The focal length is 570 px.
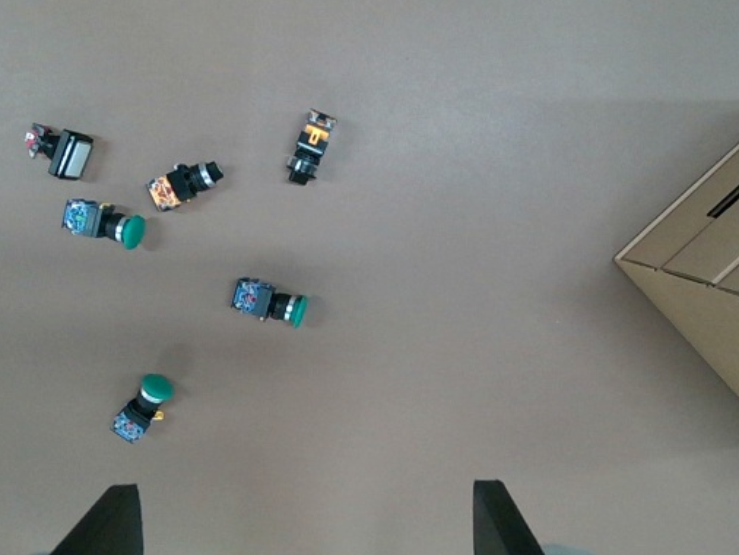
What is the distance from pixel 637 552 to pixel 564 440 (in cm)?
18.3

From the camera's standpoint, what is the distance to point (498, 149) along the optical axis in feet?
2.027

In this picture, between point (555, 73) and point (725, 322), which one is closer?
point (725, 322)

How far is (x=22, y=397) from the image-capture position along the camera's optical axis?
0.647 metres

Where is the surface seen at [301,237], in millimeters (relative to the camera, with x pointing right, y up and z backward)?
(-76, 44, -626)

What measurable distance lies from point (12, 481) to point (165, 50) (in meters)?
0.544

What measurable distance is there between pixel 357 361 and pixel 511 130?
12.10 inches

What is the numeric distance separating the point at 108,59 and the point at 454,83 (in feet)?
1.204

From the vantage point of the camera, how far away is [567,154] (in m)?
0.621

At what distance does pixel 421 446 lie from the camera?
675 millimetres

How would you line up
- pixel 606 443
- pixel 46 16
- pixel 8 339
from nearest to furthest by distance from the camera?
pixel 46 16, pixel 8 339, pixel 606 443

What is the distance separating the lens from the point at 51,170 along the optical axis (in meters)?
0.572

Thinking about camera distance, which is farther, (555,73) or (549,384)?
(549,384)

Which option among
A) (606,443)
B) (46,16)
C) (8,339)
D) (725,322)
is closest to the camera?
(725,322)

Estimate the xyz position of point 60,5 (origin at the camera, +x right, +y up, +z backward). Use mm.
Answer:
(-322, 284, -575)

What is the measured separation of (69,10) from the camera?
576 millimetres

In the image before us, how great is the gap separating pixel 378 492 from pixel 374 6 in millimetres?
552

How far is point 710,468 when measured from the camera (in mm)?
692

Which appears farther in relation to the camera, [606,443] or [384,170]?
[606,443]

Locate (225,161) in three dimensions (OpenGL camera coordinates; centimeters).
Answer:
(-15.6, 12.6, -60.9)

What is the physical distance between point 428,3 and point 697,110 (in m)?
0.309

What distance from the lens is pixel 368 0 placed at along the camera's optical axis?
587mm

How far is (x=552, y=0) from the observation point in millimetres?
593
